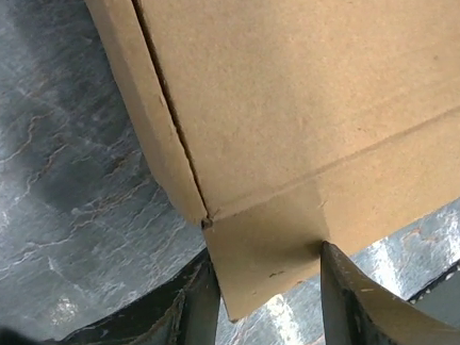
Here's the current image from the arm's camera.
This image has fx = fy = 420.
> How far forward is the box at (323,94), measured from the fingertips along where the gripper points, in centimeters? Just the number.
2.0
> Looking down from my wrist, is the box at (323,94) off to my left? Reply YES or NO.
NO
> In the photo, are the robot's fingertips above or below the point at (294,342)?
above
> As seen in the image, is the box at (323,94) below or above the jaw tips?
above
